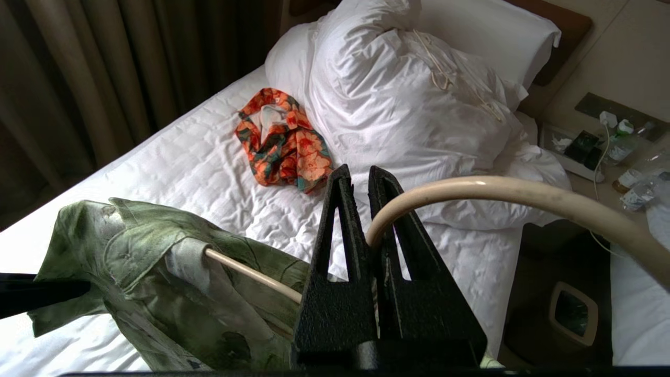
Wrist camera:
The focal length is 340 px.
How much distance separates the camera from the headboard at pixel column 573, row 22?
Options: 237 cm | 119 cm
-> 119 cm
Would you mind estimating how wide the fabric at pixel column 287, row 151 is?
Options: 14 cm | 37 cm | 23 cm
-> 23 cm
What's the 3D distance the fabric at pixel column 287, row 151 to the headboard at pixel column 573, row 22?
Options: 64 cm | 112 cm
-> 112 cm
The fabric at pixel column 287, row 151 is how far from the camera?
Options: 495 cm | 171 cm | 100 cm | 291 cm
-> 100 cm
